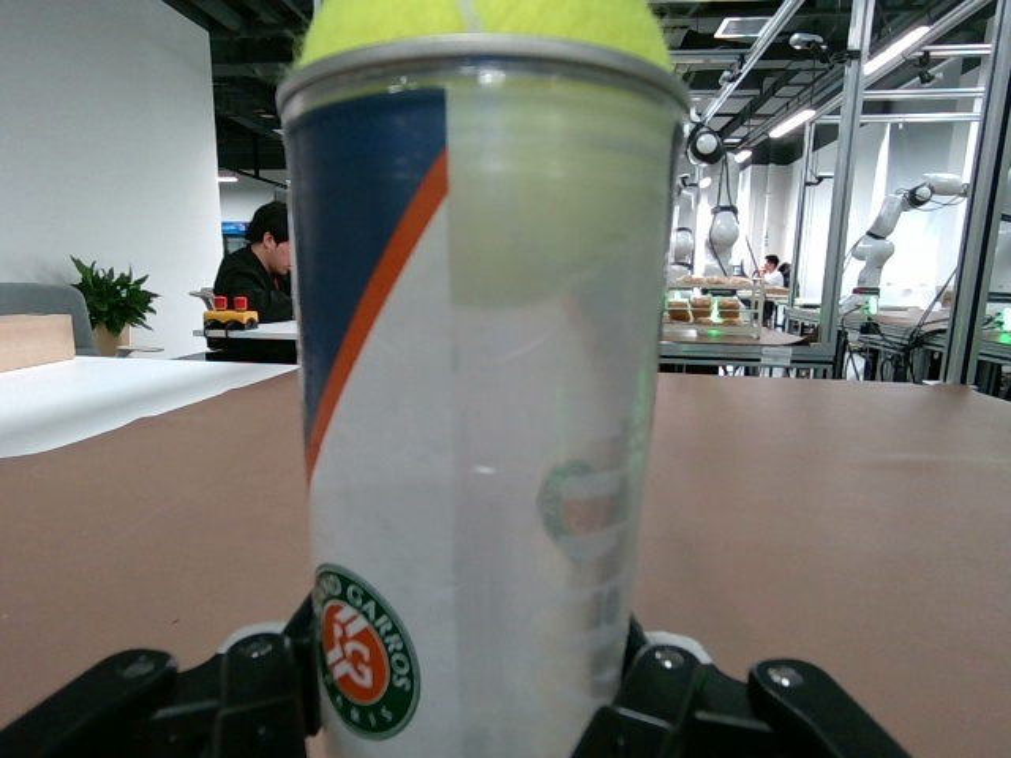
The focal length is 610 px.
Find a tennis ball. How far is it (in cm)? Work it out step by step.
Position in the image: (345, 24)
Opposite edges: (309, 31), (661, 34)
Apparent size = √((661 - 309)² + (34 - 31)²) = 352 px
Physical size ≈ 5.0 cm
Distance = focal length × physical size / apparent size = 610 × 5.0 / 352 = 8.7 cm
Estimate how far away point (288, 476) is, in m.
0.548
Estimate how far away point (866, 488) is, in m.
0.538
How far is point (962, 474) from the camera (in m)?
0.583
